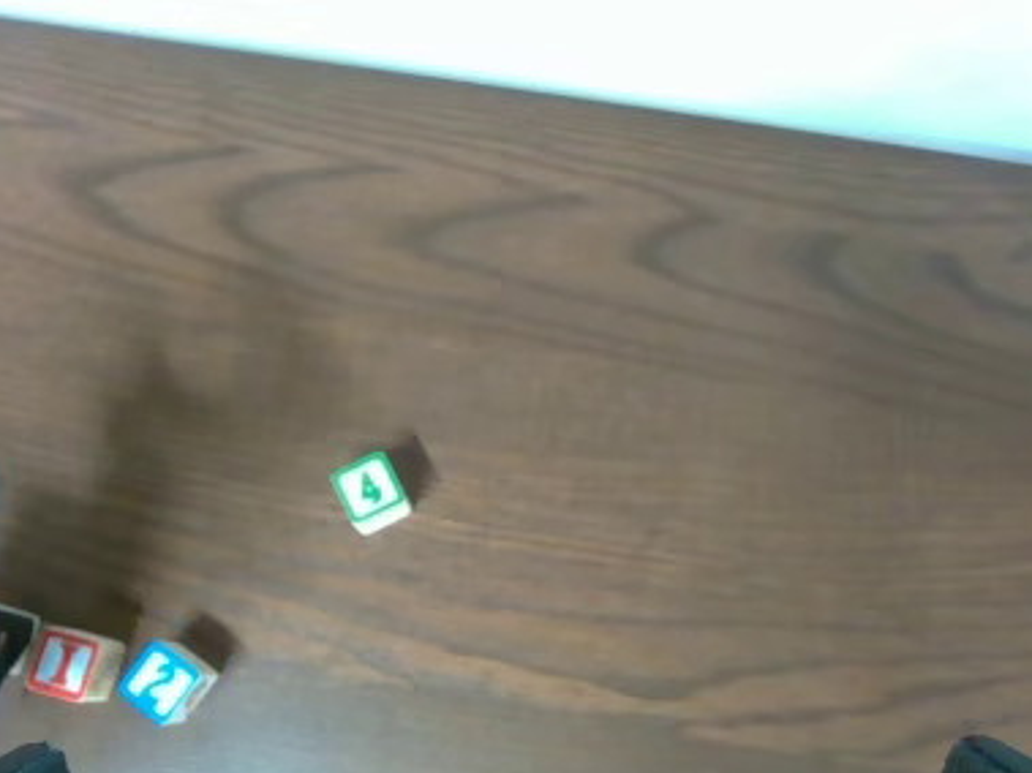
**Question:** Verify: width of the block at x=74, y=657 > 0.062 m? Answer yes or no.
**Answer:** No.

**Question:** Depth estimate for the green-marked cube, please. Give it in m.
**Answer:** 0.442 m.

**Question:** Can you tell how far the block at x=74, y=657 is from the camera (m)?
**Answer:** 0.426 m.

